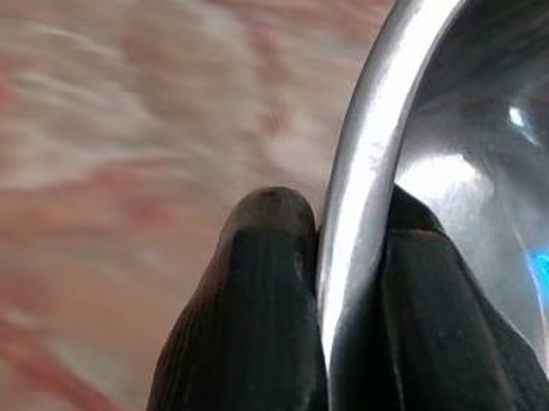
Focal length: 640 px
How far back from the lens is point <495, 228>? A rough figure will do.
Along the camera's viewing axis, point <495, 228> is 6 inches out.
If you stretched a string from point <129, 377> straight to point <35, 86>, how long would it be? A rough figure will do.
Point <129, 377> and point <35, 86> sit about 8 inches from each other.
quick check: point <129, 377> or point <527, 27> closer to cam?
Measured from the camera, the closer of point <129, 377> and point <527, 27> is point <527, 27>.
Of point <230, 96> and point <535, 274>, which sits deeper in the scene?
Comparing point <535, 274> and point <230, 96>, the more distant object is point <230, 96>.
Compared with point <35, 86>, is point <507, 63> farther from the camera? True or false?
False
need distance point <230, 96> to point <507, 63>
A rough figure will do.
The real-world distance between point <230, 96> and point <507, 63> is approximately 13 inches.
